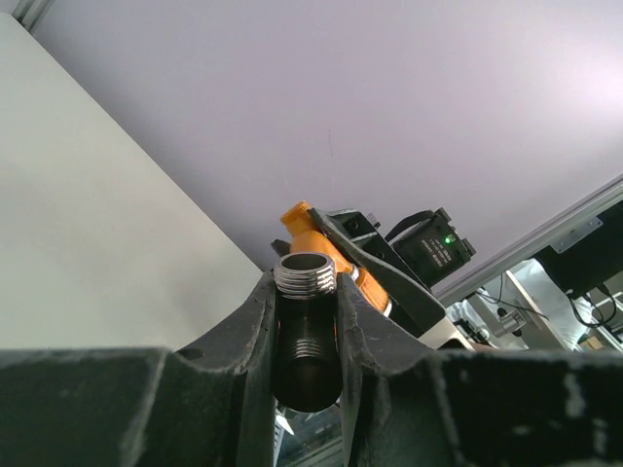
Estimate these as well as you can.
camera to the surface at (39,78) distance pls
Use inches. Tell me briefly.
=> The surface at (39,78) sits 26.2 inches from the camera.
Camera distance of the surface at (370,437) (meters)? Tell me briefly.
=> Along the camera's viewing axis, the surface at (370,437) is 0.067 meters out.
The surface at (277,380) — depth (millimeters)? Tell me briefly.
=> From the viewpoint of this photo, the surface at (277,380) is 103 millimeters away.
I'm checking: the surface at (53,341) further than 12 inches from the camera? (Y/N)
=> Y
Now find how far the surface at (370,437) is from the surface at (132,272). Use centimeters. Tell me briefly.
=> The surface at (132,272) and the surface at (370,437) sit about 56.0 centimeters from each other.
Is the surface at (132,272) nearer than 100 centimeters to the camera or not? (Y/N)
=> Y
